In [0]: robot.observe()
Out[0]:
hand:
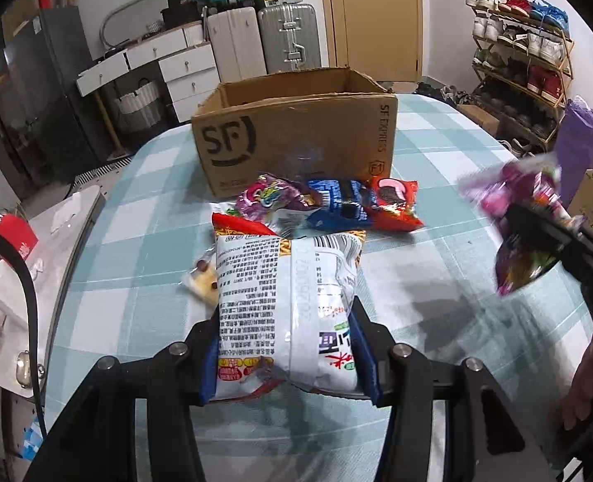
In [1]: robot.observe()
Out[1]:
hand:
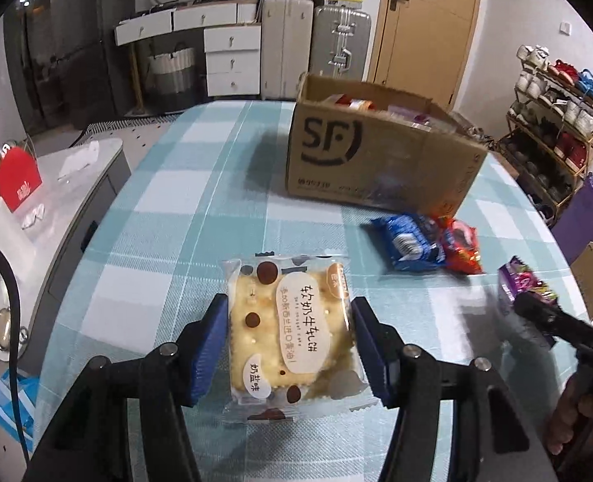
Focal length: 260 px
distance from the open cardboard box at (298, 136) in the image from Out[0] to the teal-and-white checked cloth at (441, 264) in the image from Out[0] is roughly 17.9 cm
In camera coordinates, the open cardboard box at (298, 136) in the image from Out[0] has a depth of 23.0 cm.
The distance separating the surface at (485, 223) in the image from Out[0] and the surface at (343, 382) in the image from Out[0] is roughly 25.5 cm.
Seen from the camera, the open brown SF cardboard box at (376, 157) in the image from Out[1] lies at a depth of 22.2 cm.
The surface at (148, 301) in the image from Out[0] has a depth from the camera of 21.0 cm.
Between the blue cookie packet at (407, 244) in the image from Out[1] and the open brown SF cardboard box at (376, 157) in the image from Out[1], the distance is 8.5 cm.
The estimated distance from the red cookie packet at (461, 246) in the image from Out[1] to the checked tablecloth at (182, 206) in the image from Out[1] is 29.0 cm.
